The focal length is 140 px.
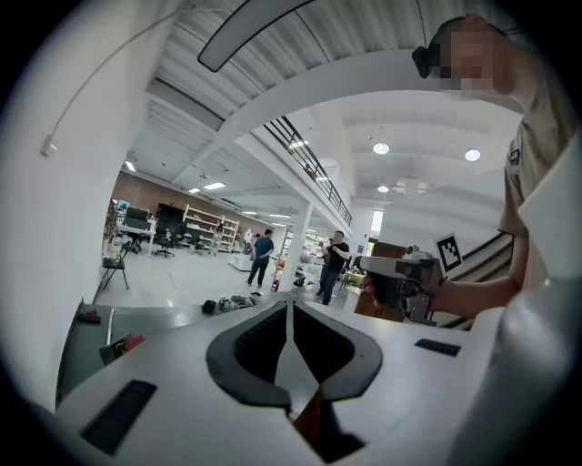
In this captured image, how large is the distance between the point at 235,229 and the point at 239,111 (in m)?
5.866

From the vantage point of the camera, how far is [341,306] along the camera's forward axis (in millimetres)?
3300

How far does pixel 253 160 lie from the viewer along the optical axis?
206.3 cm

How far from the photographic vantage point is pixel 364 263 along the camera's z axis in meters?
0.218

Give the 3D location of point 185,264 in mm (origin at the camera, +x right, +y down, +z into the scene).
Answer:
(-3313, 949, 3749)

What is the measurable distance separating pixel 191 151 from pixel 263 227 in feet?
15.678

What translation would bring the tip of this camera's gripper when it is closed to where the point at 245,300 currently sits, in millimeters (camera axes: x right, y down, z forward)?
(-751, 1073, 2047)

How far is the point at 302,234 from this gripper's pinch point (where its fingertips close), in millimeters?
3401

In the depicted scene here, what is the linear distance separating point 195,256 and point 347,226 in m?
7.102

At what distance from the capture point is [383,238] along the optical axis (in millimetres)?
1596

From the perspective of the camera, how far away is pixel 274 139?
2.023 meters

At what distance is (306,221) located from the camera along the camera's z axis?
11.538ft

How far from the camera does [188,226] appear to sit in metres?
5.343

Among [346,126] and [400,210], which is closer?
[400,210]

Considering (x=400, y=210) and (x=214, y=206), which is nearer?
(x=400, y=210)

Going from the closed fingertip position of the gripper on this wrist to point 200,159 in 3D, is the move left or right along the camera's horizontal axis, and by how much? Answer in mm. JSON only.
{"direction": "left", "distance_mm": 1889}

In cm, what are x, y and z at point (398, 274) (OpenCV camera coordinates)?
(17.5, 6.4, 18.3)

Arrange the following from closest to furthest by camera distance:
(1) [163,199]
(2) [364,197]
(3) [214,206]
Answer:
1. (1) [163,199]
2. (3) [214,206]
3. (2) [364,197]

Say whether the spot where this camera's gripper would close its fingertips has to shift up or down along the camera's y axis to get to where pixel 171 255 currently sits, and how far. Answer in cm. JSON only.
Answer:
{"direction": "down", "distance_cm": 67.1}

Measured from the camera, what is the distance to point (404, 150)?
388.3cm

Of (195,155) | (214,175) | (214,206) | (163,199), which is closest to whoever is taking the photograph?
(195,155)

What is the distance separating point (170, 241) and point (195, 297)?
108.03 inches

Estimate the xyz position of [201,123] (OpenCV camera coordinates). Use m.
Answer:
(-1.141, -1.446, 1.306)

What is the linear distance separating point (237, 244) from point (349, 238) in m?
6.139

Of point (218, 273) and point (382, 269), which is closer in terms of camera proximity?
point (382, 269)

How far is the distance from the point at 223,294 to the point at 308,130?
211.84 inches

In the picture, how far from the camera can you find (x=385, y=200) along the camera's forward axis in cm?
650.0
